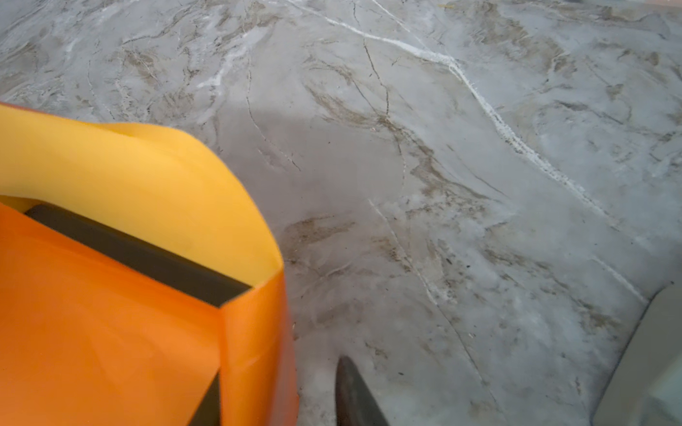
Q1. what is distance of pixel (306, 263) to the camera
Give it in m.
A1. 0.250 m

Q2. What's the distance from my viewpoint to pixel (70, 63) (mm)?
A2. 322 mm

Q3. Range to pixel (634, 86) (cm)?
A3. 33.5 cm

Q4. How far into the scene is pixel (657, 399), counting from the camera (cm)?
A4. 20.5 cm

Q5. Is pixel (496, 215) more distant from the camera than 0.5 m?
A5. no

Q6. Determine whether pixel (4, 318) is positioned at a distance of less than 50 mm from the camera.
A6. no

